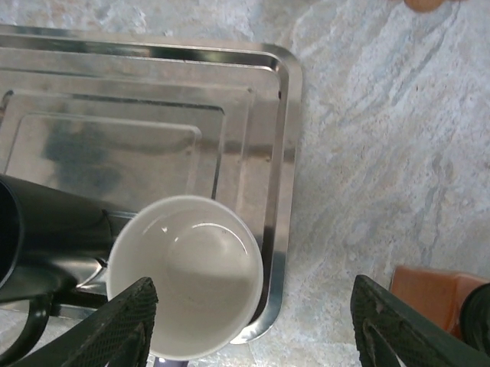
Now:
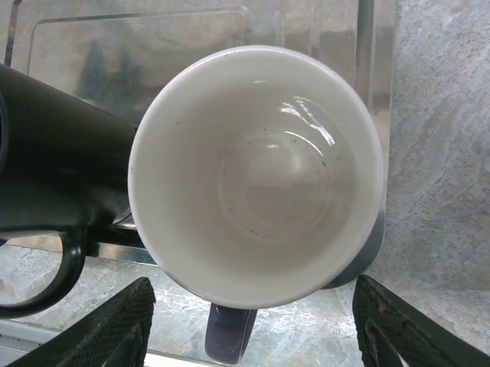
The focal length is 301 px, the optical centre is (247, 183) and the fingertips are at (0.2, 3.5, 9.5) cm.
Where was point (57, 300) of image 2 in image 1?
[22, 354]
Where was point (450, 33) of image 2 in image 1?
[330, 165]
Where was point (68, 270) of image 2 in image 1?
[32, 328]
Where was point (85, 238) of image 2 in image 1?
[51, 302]
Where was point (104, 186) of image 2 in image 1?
[73, 259]
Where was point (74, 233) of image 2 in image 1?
[42, 298]
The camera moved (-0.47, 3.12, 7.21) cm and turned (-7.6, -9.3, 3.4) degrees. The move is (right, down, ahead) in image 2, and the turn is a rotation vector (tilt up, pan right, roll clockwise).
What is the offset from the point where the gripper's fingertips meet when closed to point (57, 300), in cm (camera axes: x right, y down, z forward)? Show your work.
Same point in image 1: (22, 354)
Lens distortion: small
Without the rotation = (22, 354) rotated by (7.6, 9.3, -3.4) degrees = (109, 301)
Shift in x = 109 - 57 = 52 px
Pixels from centre = 109 - 247 = -138 px
Depth = (focal length × move right - pixels from centre × move ahead) / shift = (301 × (-0.47) - (-138) × 7.21) / 52 = (-141.47 - (-994.98)) / 52 = 853.51 / 52 = 16.4 cm
Right of the camera = (x - centre x) × depth / focal length = (57 - 247) × 16.4 / 301 = -10.4 cm
Down from the camera = (y - centre y) × depth / focal length = (300 - 183) × 16.4 / 301 = 6.4 cm
Offset = (right, down, depth) - fingertips = (-10.4, 6.4, 16.4) - (0.2, 3.5, 9.5) = (-10.6, 2.9, 6.9) cm
Between the fingers? no
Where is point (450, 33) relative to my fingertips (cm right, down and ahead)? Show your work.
Same point in image 1: (330, 165)
Lens distortion: small
Without the rotation = (330, 165) rotated by (7.6, 9.3, -3.4) degrees = (385, 115)
Shift in y = 115 - 33 = 82 px
Pixels from centre = 115 - 183 = -68 px
Depth = (focal length × move down - pixels from centre × move ahead) / shift = (301 × 3.12 - (-68) × 7.21) / 82 = (939.12 - (-490.28)) / 82 = 1429.4 / 82 = 17.4 cm
Right of the camera ≈ 11.9 cm
Down from the camera ≈ -8.9 cm
Offset = (right, down, depth) - fingertips = (11.9, -8.9, 17.4) - (0.2, 3.5, 9.5) = (11.7, -12.4, 7.9) cm
Between the fingers? no
